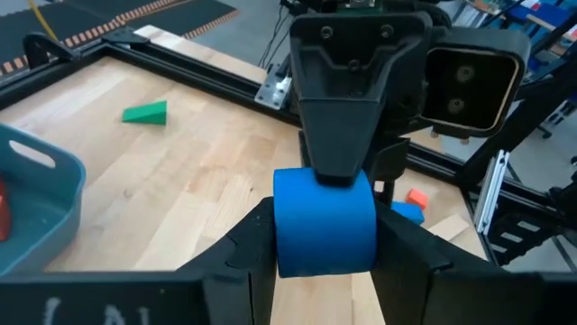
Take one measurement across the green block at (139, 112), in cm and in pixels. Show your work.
Actual span: about 6.2 cm
Opposite edges: (123, 112), (166, 112)
Span in the image = 166 - 123 = 43 px
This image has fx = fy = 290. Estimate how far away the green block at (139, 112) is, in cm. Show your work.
Depth = focal length * actual span / span in the image = 290 * 6.2 / 43 = 41.8 cm
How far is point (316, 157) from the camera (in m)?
0.10
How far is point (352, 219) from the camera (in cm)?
8.4
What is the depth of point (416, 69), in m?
0.13
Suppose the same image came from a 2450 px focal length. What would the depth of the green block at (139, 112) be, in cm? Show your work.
Depth = focal length * actual span / span in the image = 2450 * 6.2 / 43 = 353.3 cm
